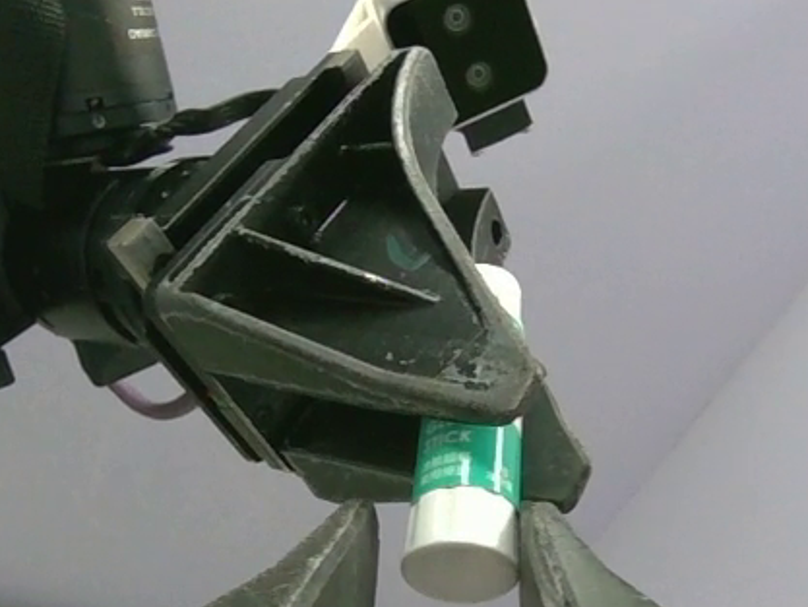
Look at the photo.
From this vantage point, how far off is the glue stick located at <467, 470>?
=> About 15 cm.
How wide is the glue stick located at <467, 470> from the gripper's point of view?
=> About 2 cm.
